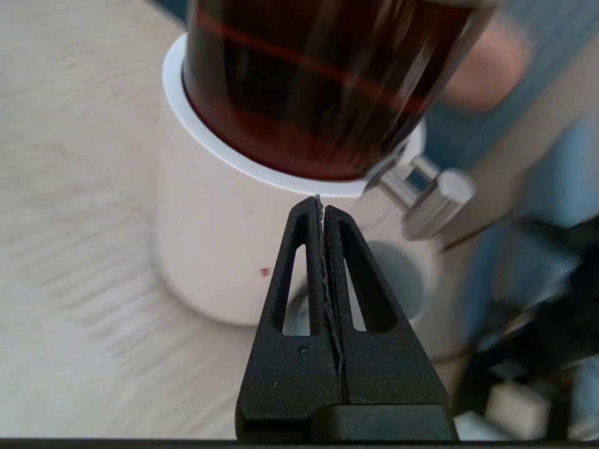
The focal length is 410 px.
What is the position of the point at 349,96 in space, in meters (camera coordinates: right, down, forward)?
(0.028, -0.070, 0.225)

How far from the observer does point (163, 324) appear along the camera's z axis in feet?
1.395

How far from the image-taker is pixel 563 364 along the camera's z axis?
54.0 cm

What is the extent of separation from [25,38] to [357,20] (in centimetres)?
65.5

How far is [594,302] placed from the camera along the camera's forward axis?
462 mm

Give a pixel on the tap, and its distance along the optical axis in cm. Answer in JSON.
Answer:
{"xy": [437, 200], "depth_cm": 25.9}

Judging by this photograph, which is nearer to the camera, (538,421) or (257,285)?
(257,285)

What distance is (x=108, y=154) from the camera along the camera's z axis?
532 mm

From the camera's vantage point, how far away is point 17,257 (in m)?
0.419

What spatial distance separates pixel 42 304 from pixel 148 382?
136 millimetres

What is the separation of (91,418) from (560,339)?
537 millimetres

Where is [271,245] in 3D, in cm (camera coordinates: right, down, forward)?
(-2.1, 1.6, 31.0)

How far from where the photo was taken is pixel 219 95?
250 millimetres

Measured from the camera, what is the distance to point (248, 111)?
0.803 ft

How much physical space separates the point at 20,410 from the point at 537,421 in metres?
0.599

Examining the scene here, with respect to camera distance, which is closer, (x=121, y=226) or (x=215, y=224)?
(x=215, y=224)

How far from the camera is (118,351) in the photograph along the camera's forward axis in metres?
0.396

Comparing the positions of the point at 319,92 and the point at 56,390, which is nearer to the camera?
the point at 319,92
